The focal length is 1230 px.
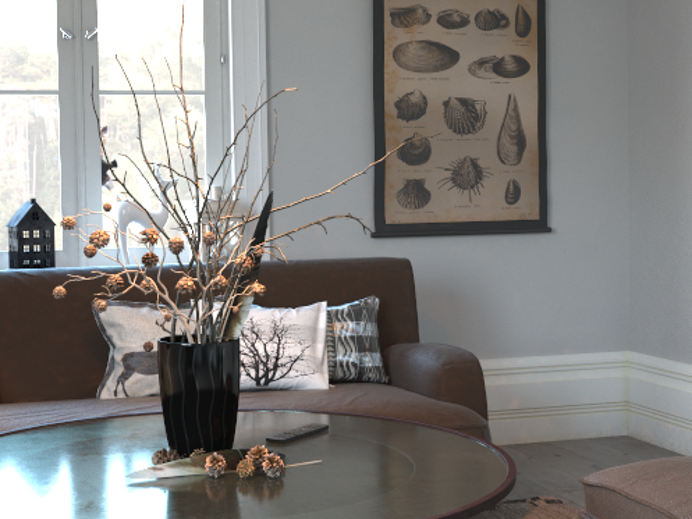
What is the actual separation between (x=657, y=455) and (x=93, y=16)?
9.11 ft

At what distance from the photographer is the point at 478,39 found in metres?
5.04

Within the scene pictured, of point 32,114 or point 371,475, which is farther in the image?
point 32,114

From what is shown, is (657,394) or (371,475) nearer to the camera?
(371,475)

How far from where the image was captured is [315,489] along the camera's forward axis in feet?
7.98

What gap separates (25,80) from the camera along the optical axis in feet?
15.0

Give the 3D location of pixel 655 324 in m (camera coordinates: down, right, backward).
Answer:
(0.27, 1.27, -5.19)

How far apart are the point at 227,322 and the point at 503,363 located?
270 centimetres

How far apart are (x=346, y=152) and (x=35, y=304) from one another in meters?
1.51

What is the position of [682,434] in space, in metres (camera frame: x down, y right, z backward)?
(0.69, 1.32, -4.96)

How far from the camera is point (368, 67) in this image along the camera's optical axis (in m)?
4.94

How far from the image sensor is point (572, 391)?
5.26 metres

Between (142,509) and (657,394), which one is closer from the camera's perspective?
(142,509)

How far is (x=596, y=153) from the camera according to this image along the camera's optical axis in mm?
5283

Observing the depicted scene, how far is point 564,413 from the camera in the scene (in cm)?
526

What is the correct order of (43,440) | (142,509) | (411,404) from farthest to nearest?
1. (411,404)
2. (43,440)
3. (142,509)

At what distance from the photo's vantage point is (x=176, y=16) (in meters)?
4.73

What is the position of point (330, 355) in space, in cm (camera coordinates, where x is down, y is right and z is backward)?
(31, -5, -405)

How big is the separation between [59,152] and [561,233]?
211 cm

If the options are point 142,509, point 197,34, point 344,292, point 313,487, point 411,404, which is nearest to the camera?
point 142,509

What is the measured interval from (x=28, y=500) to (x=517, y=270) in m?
3.16

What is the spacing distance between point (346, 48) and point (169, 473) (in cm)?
272

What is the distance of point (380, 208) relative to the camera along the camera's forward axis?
4.97 meters
